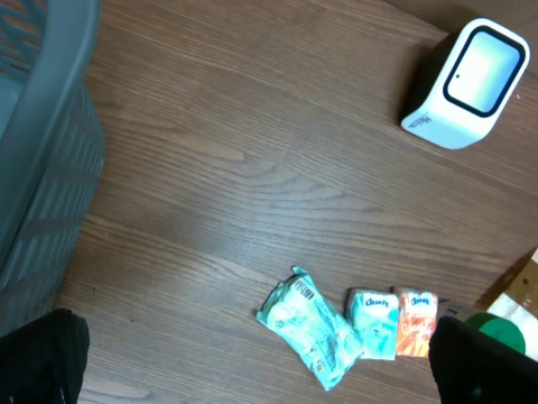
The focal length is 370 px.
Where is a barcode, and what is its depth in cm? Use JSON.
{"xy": [300, 285], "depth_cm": 41.0}
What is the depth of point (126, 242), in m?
0.40
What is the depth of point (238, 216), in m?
0.42
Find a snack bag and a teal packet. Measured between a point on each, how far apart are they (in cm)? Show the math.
Snack bag: at (417, 302), depth ~ 42.9 cm
Teal packet: at (297, 313), depth ~ 40.7 cm
Difference in the image plane ~ 14.5 cm
Depth difference = 42.9 - 40.7 = 2.2 cm
Distance = sqrt(difference in the image plane**2 + depth difference**2) = sqrt(14.5**2 + 2.2**2) = 14.7 cm
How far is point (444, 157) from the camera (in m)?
0.48
